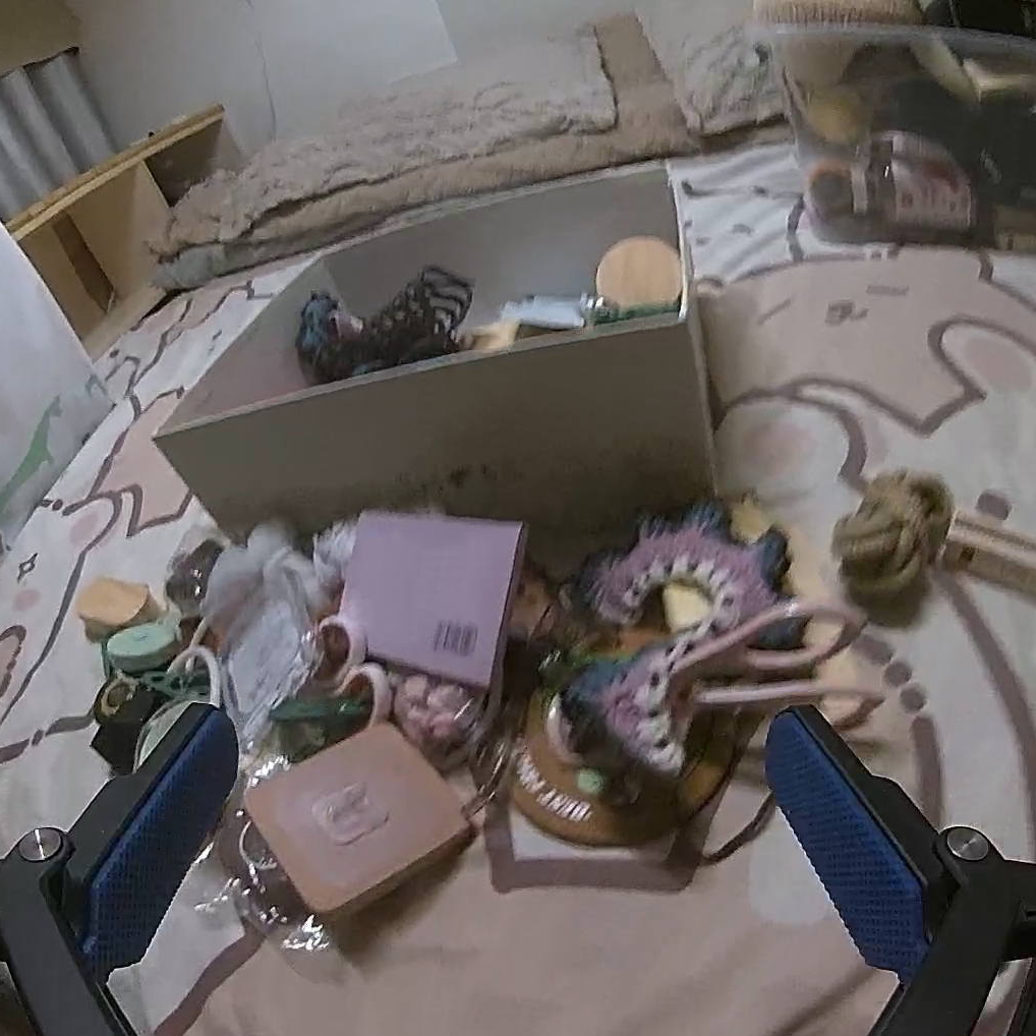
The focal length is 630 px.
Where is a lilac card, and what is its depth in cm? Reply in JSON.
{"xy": [434, 598], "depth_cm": 26.5}
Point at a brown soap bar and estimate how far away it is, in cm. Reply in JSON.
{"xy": [357, 822], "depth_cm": 21.5}
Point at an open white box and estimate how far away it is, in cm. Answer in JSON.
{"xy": [449, 430], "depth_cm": 28.6}
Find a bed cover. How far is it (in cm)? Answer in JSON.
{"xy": [1009, 400], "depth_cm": 28.4}
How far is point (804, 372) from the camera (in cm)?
36.4
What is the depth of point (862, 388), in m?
0.34
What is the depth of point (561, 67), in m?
0.82
